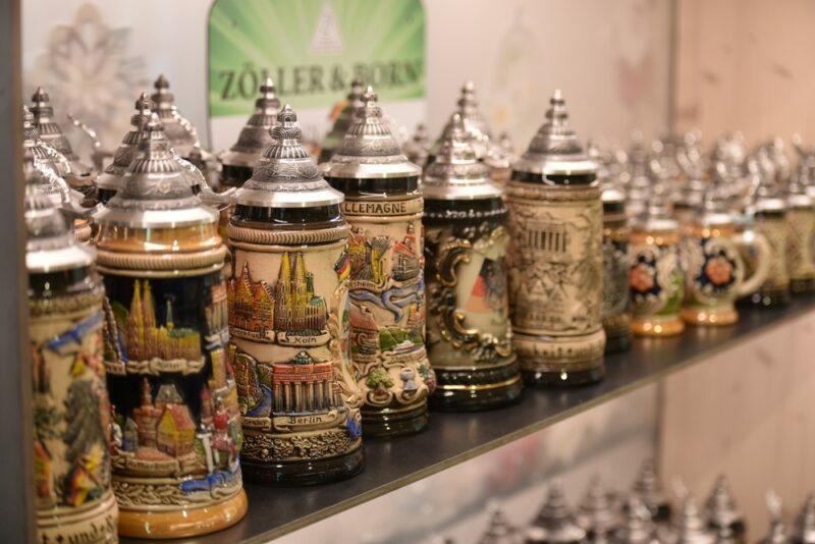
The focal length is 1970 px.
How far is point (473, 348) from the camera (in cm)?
151.2
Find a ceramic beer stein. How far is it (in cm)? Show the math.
Pixel: (169, 355)
Edge pixels: (154, 113), (184, 535)
Size in pixels = sqrt((184 - 154)^2 + (535 - 113)^2) = 423 px
Physical size: about 26.6 cm
Depth = focal length * physical size / size in pixels = 1970 * 26.6 / 423 = 123.9 cm
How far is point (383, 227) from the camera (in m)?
1.413
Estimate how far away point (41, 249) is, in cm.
116.9
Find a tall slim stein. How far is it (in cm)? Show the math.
Pixel: (557, 257)
Edge pixels: (555, 92), (559, 383)
Size in pixels = sqrt((559 - 555)^2 + (383 - 92)^2) = 291 px
Physical size: about 23.3 cm
Depth = focal length * physical size / size in pixels = 1970 * 23.3 / 291 = 157.7 cm
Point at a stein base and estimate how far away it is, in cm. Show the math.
Pixel: (304, 470)
Edge pixels: (243, 475), (363, 465)
Size in pixels = sqrt((363 - 243)^2 + (475 - 465)^2) = 120 px
Physical size: about 8.2 cm
Depth = focal length * physical size / size in pixels = 1970 * 8.2 / 120 = 134.6 cm
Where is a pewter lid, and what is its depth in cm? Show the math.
Pixel: (156, 189)
Edge pixels: (151, 115), (161, 227)
Size in pixels = sqrt((161 - 151)^2 + (227 - 115)^2) = 112 px
Physical size: about 7.0 cm
Depth = focal length * physical size / size in pixels = 1970 * 7.0 / 112 = 123.1 cm
